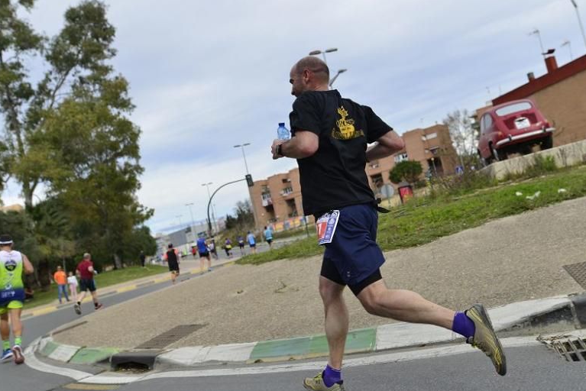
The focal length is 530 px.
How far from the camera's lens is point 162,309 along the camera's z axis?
343 inches

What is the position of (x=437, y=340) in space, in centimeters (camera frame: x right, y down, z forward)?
(111, 111, 408)

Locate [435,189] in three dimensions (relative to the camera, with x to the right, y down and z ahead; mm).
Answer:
(3974, -161, 14683)

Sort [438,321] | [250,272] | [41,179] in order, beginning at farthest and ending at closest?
[41,179]
[250,272]
[438,321]

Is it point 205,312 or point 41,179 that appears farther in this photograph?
point 41,179

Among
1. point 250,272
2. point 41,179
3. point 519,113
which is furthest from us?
point 41,179

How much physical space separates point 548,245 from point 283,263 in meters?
5.70

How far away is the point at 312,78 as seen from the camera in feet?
10.8

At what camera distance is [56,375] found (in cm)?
593

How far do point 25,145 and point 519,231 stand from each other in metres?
31.3

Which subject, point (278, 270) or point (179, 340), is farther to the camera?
point (278, 270)

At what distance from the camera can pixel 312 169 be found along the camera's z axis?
313 centimetres

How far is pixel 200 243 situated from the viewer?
23.3 metres

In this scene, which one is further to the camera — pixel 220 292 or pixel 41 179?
pixel 41 179

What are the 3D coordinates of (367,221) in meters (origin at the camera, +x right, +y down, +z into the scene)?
(0.43, 0.15, 3.05)

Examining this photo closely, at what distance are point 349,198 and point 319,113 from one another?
0.53m

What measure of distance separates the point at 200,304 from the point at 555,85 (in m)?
31.8

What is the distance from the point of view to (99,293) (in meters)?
22.9

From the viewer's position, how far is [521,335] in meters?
3.76

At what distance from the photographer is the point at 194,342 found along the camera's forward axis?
5.86 meters

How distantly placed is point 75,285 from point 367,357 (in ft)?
65.6

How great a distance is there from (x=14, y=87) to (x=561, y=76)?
33074 millimetres

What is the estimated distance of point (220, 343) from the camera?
561cm
